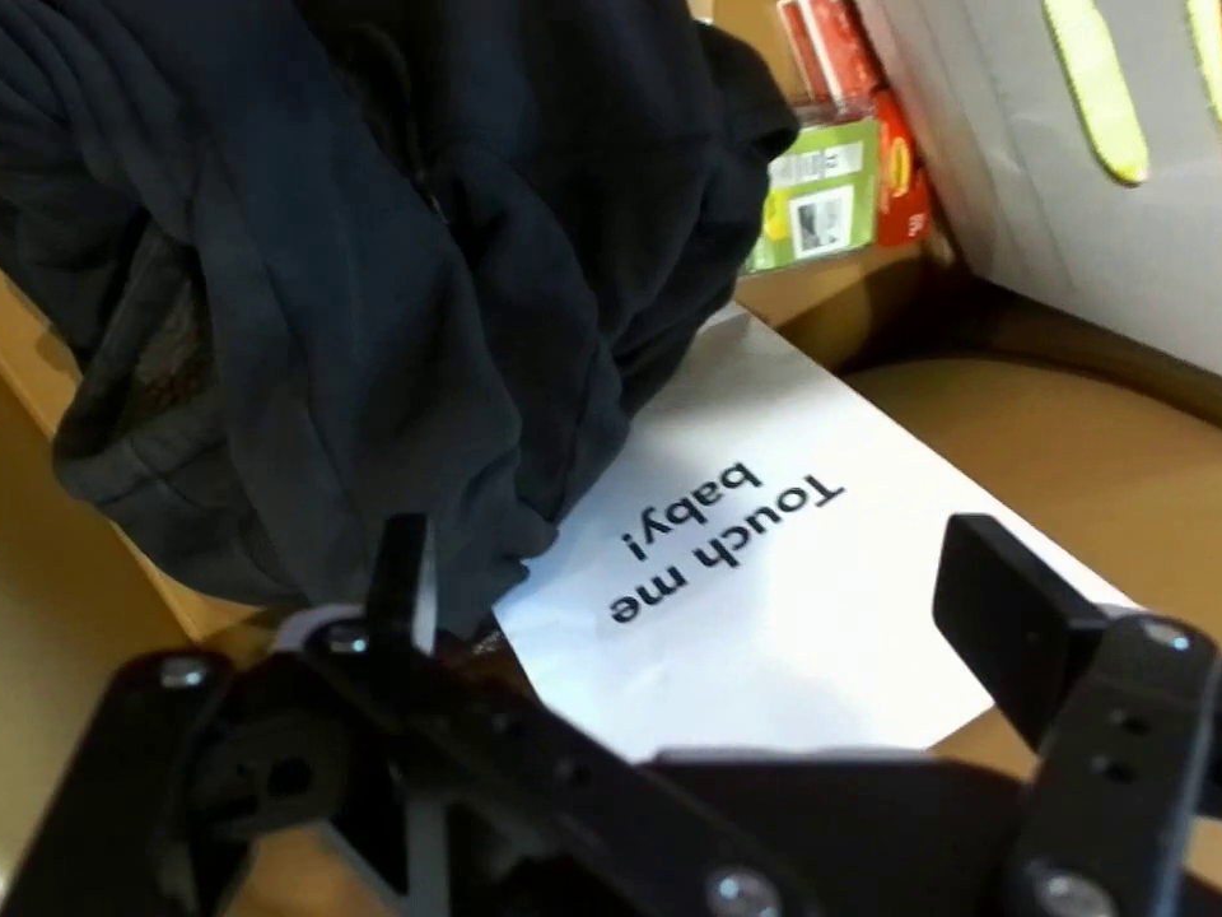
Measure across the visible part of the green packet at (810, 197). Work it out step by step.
True span ~ 7.6 cm
Edges: (810, 126), (810, 259)
Span in pixels = 259 - 126 = 133 px
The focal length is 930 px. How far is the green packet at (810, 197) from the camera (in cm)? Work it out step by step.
Depth = focal length * true span / span in pixels = 930 * 7.6 / 133 = 53.1 cm
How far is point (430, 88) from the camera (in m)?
0.37
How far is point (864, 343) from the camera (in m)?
0.63
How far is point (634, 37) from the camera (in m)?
0.38
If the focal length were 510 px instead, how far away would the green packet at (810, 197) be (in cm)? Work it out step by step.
Depth = focal length * true span / span in pixels = 510 * 7.6 / 133 = 29.1 cm
